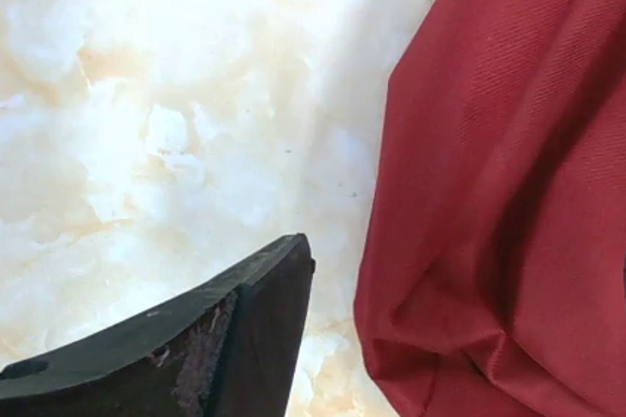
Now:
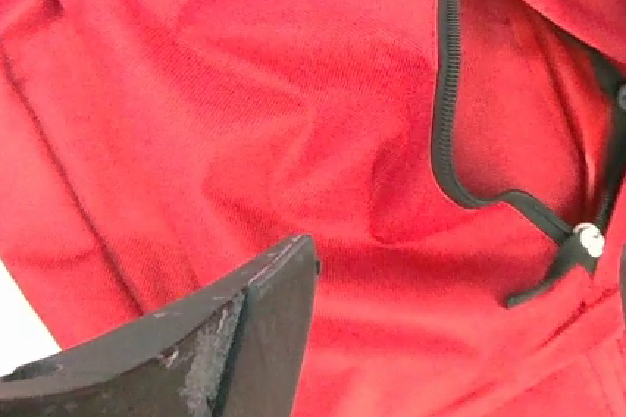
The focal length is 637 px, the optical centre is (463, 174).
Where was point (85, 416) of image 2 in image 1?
on the gripper
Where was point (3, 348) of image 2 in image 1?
hidden
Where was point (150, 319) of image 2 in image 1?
on the gripper
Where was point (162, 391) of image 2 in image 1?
on the gripper
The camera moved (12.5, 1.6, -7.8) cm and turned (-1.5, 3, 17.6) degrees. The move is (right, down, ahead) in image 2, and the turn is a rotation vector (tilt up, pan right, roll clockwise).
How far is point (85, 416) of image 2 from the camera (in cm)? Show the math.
In image 1: it moves with the camera, so can't triangulate
Estimated depth ~ 6.1 cm
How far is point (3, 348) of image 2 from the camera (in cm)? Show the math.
In image 1: hidden, so can't triangulate
Estimated depth ~ 29.4 cm
